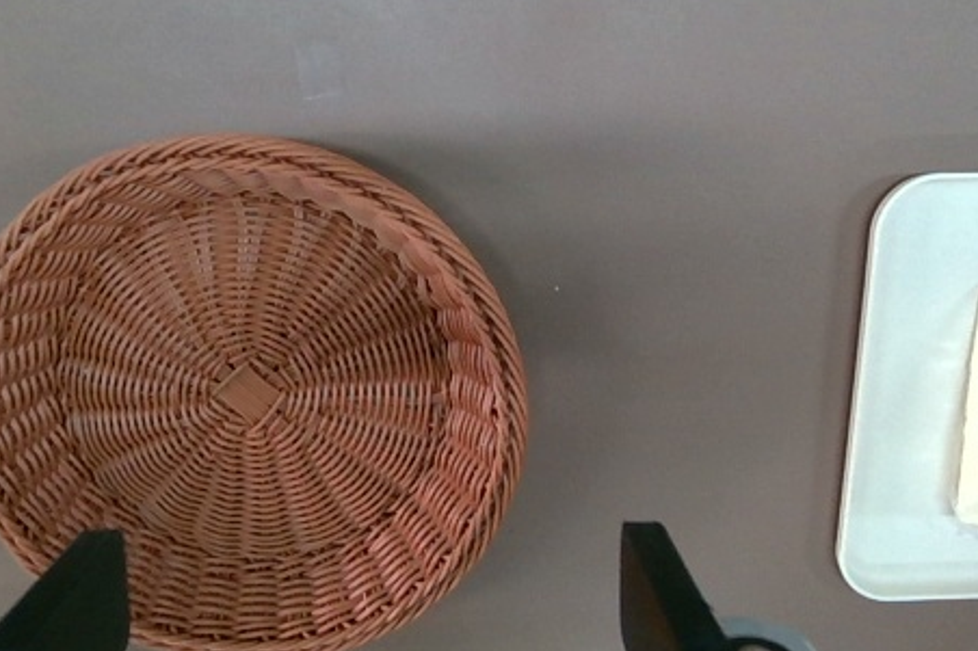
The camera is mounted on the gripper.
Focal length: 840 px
[request] How far back from the lens is the basket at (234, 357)?
Options: 83.4 cm | 148.7 cm | 46.8 cm
[reply] 46.8 cm
[request] State the lateral offset of the basket with respect to the gripper tips.
Options: 9.5 cm to the right | 9.5 cm to the left
[reply] 9.5 cm to the left
